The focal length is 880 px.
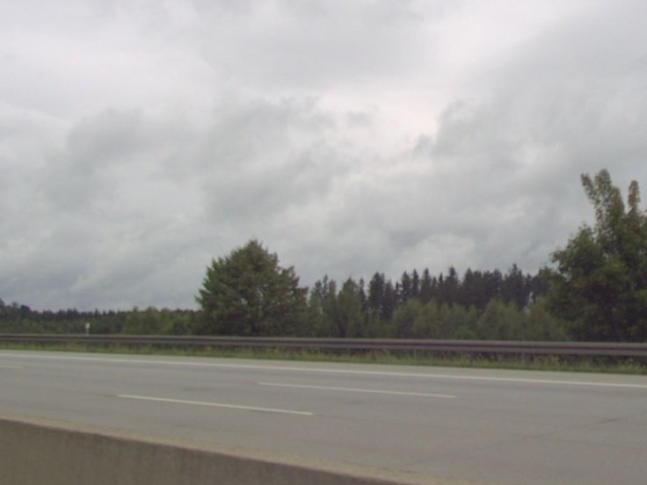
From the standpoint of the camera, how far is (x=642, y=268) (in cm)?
2664

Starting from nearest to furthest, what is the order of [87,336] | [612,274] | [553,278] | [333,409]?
[333,409] → [612,274] → [553,278] → [87,336]

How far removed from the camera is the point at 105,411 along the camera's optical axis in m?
15.9

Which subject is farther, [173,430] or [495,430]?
[173,430]

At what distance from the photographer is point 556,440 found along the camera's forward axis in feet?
36.0

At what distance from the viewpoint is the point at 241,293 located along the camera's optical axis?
43.3m

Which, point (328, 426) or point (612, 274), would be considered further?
point (612, 274)

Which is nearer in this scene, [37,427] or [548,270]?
[37,427]

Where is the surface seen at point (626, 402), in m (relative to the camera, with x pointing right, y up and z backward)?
(5.40, -2.76, -15.03)

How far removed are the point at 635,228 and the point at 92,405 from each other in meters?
18.3

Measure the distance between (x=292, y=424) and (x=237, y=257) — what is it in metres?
31.7

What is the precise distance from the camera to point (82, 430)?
13.5 meters

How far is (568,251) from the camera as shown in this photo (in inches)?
1107

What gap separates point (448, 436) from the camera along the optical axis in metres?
11.6

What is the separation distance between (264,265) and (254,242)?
154 centimetres

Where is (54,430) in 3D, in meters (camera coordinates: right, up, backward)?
(-4.01, -2.77, -13.59)

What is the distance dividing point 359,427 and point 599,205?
19198mm

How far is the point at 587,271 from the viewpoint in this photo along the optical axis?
89.8ft

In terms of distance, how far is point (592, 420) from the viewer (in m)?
12.8

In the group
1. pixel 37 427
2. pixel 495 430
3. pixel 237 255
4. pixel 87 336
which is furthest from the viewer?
pixel 237 255

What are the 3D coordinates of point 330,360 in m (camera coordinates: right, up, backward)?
(0.28, -4.00, -30.53)

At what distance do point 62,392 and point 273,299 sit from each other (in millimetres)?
22934

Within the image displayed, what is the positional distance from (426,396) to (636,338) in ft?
39.0
